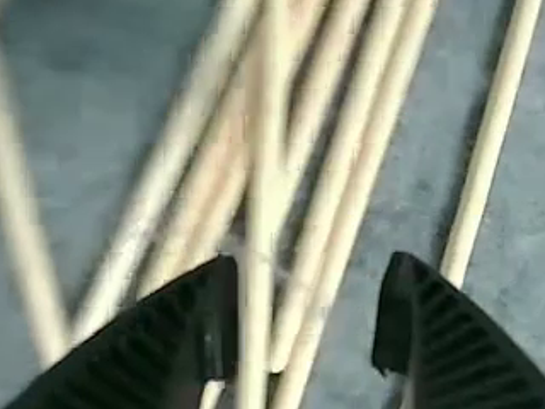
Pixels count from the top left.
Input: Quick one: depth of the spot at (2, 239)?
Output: It's about 0.173 m away.
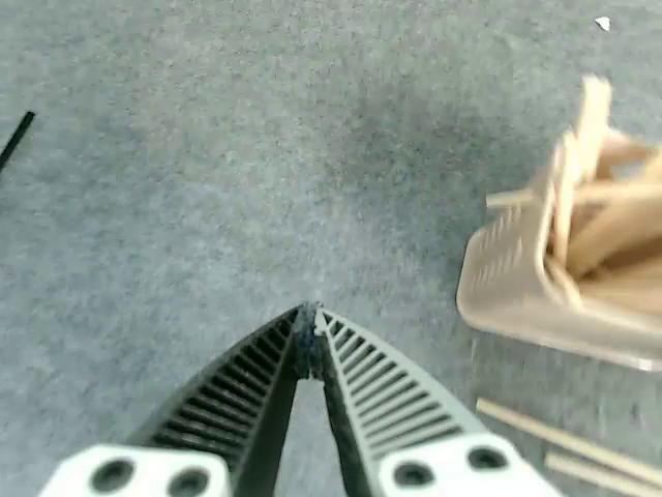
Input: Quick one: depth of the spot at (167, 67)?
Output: It's about 0.373 m away.
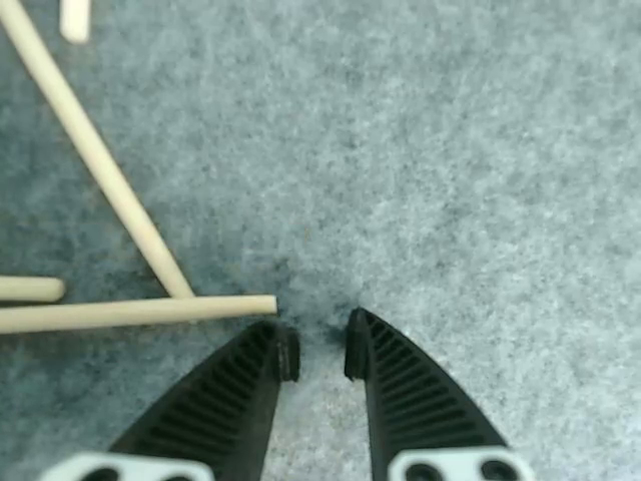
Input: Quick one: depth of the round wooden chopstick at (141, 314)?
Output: It's about 0.104 m away.
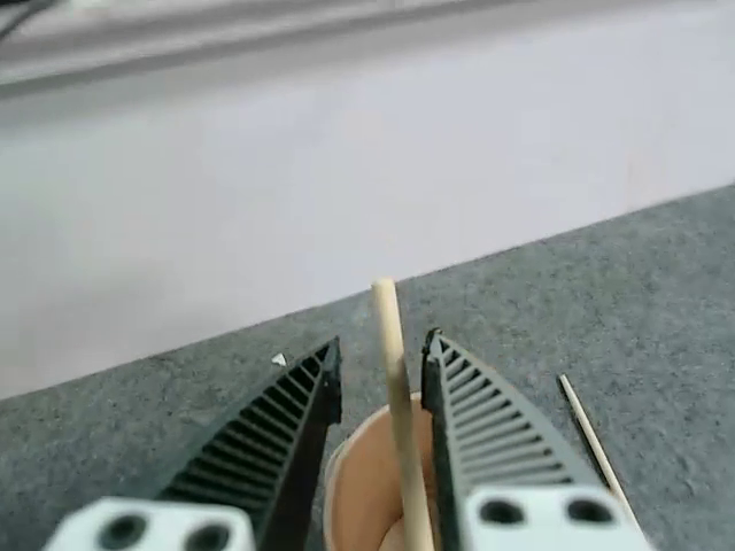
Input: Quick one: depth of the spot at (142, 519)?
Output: It's about 0.074 m away.
